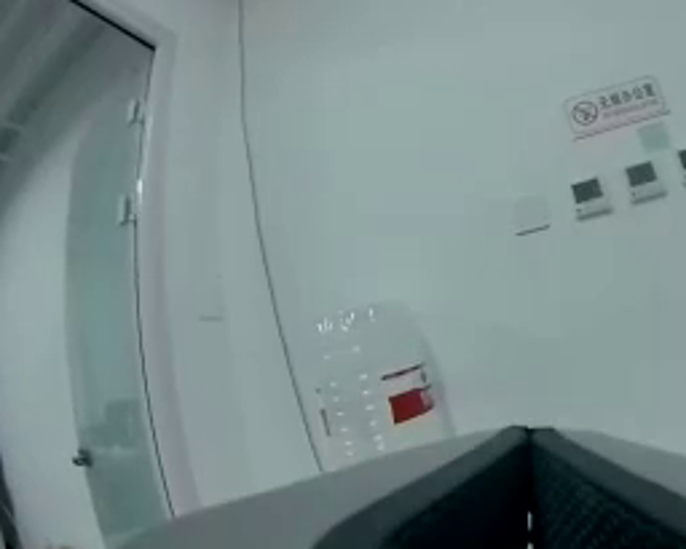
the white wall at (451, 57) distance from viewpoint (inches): 40.9
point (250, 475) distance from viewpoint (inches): 50.8
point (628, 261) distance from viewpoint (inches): 29.2
